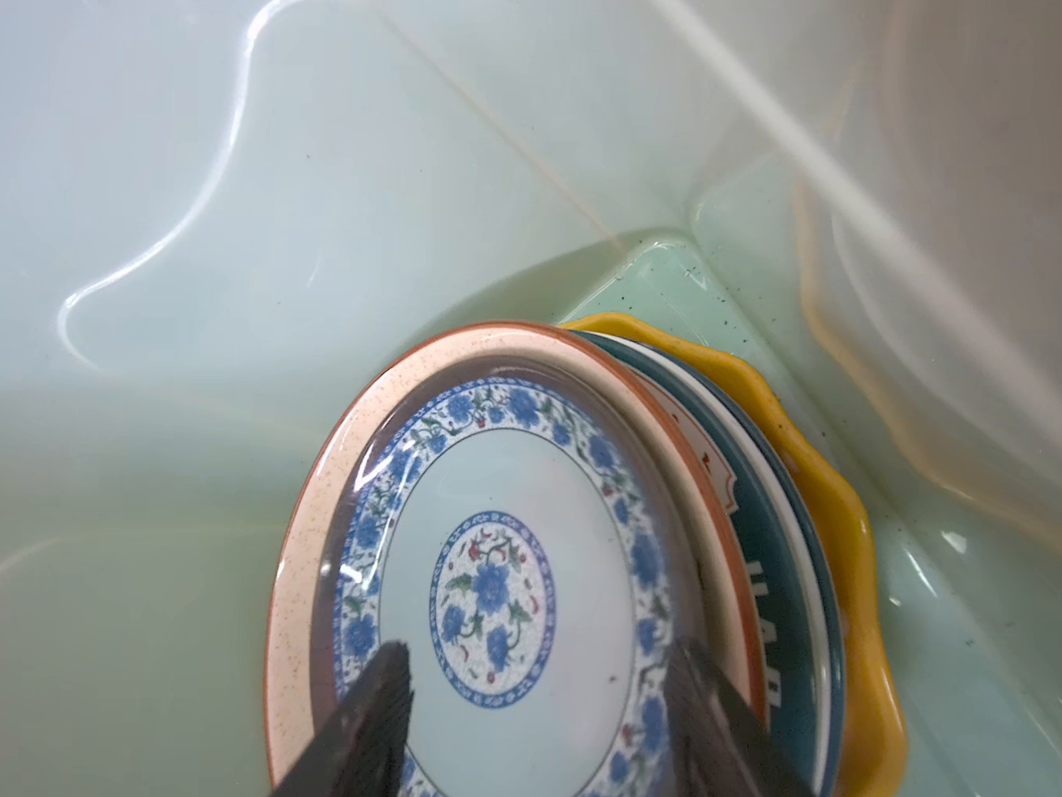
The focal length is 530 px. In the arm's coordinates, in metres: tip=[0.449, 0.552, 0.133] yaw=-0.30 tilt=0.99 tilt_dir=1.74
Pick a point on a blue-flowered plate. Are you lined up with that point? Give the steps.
Blue-flowered plate: pixel (508, 569)
Spot straight below the gripper: (656, 642)
Error right in the image ≈ -0.050 m
Error up in the image ≈ 0.018 m
Image right, in the arm's axes = (cos(yaw), sin(yaw)) = (cos(-0.30), sin(-0.30)) = (0.955, -0.296)
Image up, in the arm's axes = (-sin(yaw), cos(yaw)) = (0.296, 0.955)
Move = error right × image right + error up × image up = -0.050 × (0.955, -0.296) + 0.018 × (0.296, 0.955) = (-0.042, 0.032) m
Target = tip + move = (0.449, 0.552) + (-0.042, 0.032) = (0.407, 0.584) m
Distance to move = √((-0.042)² + 0.032²) = 0.053 m
Lined up (within 0.02 m)? 0.053 ≥ 0.02, so no
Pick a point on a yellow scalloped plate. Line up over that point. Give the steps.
Yellow scalloped plate: pixel (860, 569)
Spot straight below the gripper: (656, 642)
Error right in the image ≈ 0.048 m
Error up in the image ≈ 0.016 m
Image right, in the arm's axes = (cos(yaw), sin(yaw)) = (cos(-0.30), sin(-0.30)) = (0.955, -0.296)
Image up, in the arm's axes = (-sin(yaw), cos(yaw)) = (0.296, 0.955)
Move = error right × image right + error up × image up = 0.048 × (0.955, -0.296) + 0.016 × (0.296, 0.955) = (0.051, 0.001) m
Target = tip + move = (0.449, 0.552) + (0.051, 0.001) = (0.500, 0.553) m
Distance to move = √(0.051² + 0.001²) = 0.051 m
Lined up before the move (within 0.02 m)? 0.051 ≥ 0.02, so no
